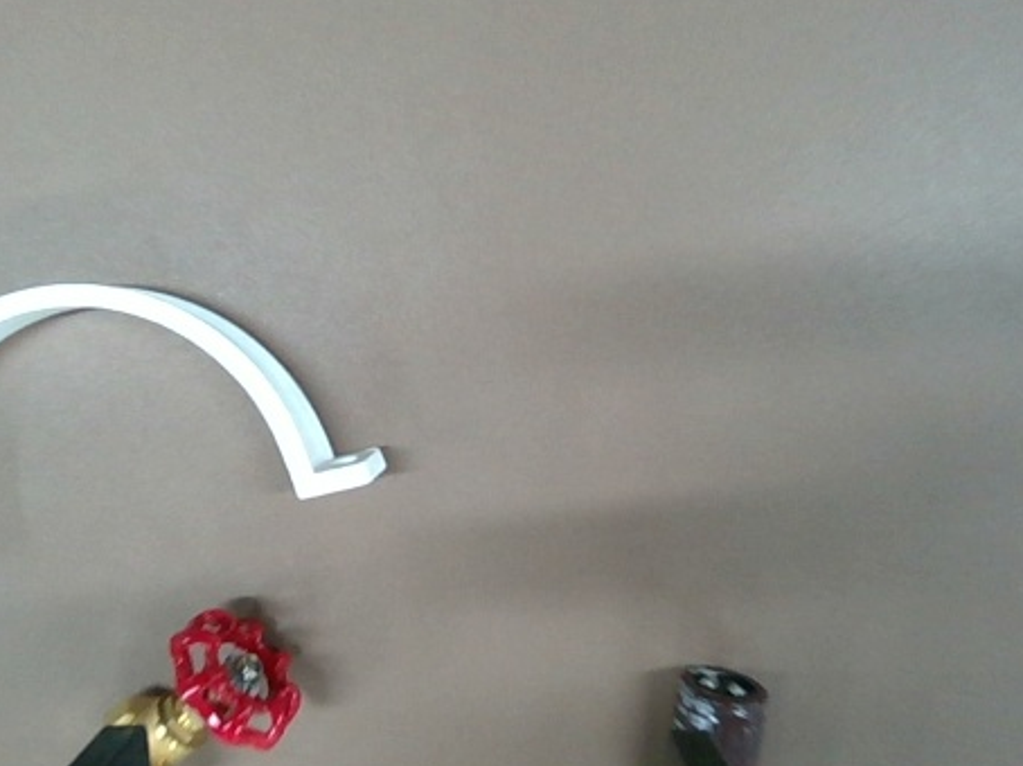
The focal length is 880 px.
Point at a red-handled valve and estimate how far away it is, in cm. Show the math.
Position in the image: (233, 674)
Edges: (188, 626), (284, 731)
Apparent size = sqrt((284 - 188)**2 + (731 - 626)**2) = 142 px
Actual size ~ 4.8 cm
Distance = focal length * actual size / apparent size = 880 * 4.8 / 142 = 29.7 cm
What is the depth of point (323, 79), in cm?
29.1
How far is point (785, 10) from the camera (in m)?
0.28
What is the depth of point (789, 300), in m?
0.30
